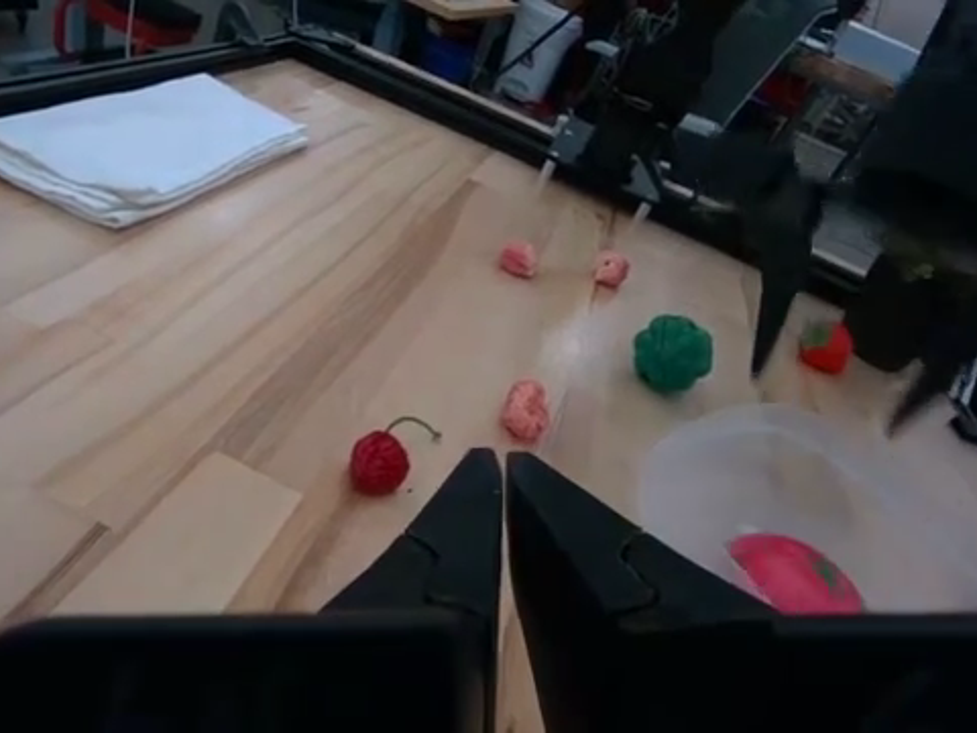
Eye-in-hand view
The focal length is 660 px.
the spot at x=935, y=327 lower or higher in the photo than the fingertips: higher
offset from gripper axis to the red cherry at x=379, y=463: 3.7 cm left, 7.6 cm down
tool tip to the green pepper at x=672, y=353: 33.5 cm
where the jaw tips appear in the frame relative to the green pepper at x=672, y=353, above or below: below
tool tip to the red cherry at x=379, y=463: 17.5 cm
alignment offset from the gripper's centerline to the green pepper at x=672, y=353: 13.4 cm right, 7.4 cm down
